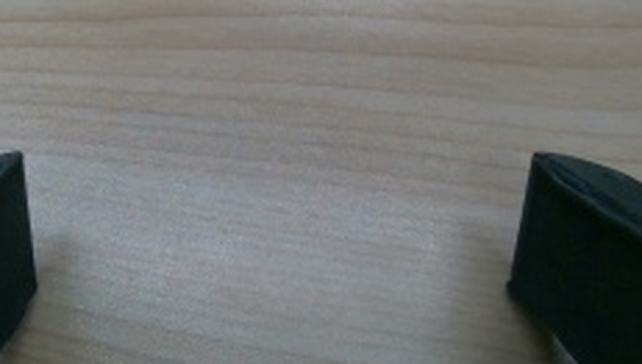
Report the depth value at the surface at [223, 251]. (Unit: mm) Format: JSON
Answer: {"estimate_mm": 105}
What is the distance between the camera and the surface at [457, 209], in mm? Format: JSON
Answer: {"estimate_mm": 115}
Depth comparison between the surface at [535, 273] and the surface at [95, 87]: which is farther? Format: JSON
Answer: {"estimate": "surface at [95, 87]"}
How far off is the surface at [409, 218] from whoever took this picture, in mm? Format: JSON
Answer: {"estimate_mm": 113}
